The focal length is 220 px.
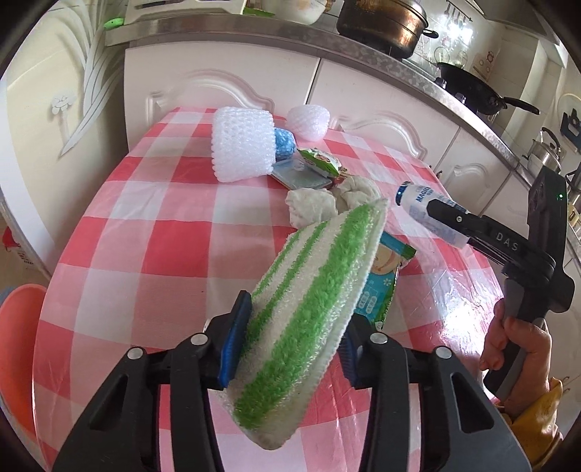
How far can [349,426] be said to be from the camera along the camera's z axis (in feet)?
0.360

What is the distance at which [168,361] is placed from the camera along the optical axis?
6.7 cm

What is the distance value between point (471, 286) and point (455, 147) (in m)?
0.455

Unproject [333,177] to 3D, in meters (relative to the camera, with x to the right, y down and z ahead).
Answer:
(0.050, -0.076, 0.259)

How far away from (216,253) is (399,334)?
170 mm

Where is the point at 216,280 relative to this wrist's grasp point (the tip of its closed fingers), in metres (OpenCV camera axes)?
(-0.056, -0.005, 0.029)

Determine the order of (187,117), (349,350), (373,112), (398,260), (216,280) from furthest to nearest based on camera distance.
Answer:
(373,112) → (187,117) → (398,260) → (216,280) → (349,350)

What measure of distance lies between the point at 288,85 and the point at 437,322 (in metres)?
0.449

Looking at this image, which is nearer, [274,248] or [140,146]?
[274,248]

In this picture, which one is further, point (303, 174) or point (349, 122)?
point (349, 122)

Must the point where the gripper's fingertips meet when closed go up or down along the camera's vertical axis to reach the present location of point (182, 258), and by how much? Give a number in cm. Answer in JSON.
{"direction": "up", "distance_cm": 2.0}

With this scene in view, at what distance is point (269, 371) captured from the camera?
0.075 m

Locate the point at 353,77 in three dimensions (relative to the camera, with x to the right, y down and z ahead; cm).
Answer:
(12.3, -32.2, 34.6)

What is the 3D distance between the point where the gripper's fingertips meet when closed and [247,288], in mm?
46

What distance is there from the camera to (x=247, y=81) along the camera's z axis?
1.124ft

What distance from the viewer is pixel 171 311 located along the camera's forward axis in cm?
13.4

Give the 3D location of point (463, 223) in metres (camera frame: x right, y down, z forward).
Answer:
(0.152, -0.015, 0.155)

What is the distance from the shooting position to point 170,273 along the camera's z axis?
0.152 metres

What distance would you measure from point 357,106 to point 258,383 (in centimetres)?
49.1

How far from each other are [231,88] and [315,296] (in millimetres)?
428

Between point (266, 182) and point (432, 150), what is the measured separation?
1.634 feet

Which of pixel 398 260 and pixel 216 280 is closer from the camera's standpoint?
pixel 216 280

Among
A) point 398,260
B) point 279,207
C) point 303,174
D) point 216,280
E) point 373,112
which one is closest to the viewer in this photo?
point 216,280

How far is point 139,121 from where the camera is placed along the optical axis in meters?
0.354

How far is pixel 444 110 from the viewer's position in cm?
37.9

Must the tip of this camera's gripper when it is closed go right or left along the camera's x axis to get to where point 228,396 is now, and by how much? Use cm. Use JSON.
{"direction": "left", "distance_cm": 2.7}

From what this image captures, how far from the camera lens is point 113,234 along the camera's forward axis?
0.509 feet
